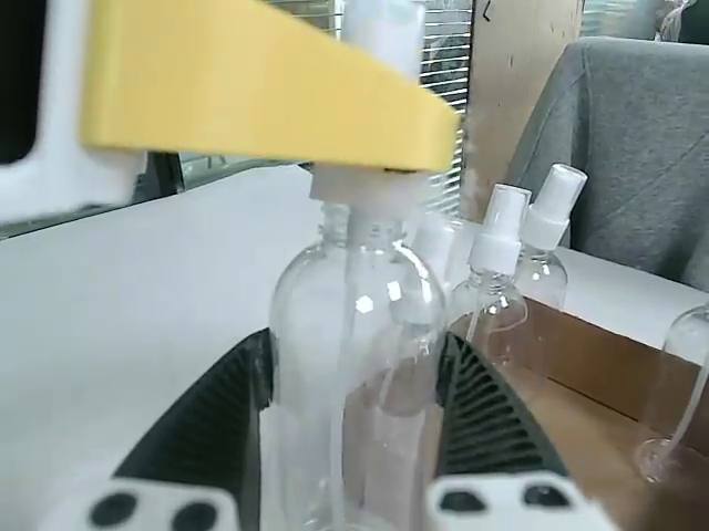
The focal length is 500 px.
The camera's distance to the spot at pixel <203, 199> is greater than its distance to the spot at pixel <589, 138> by 8 inches.
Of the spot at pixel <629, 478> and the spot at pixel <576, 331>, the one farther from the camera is the spot at pixel <576, 331>.
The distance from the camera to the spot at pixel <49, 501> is 11 inches.
